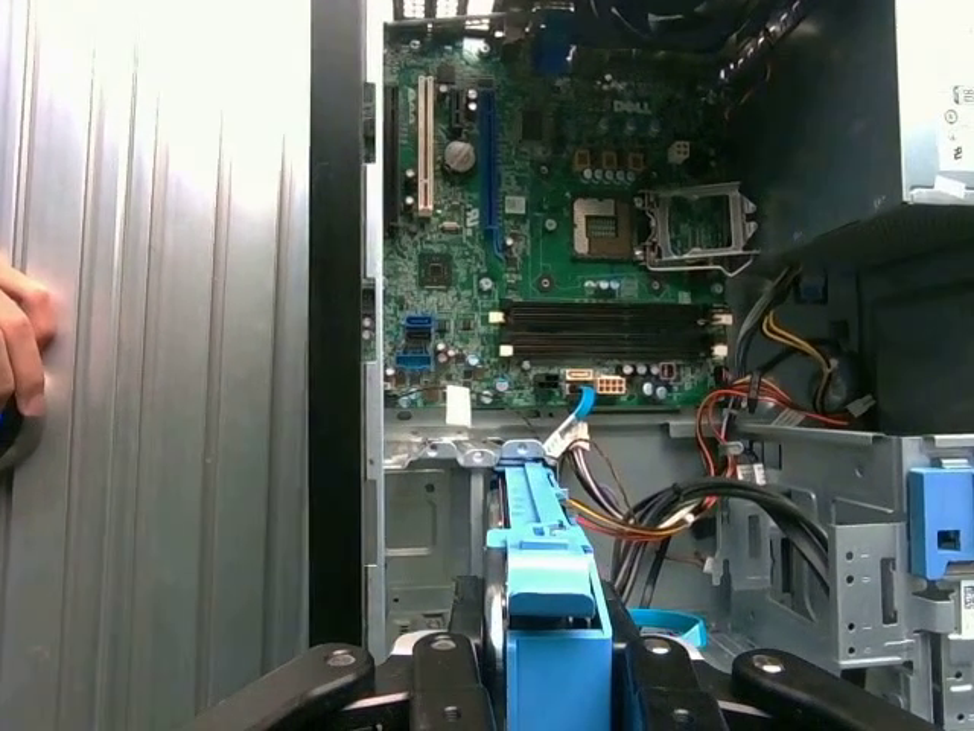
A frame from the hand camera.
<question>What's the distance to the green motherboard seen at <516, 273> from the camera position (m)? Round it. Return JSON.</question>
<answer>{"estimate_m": 0.39}</answer>
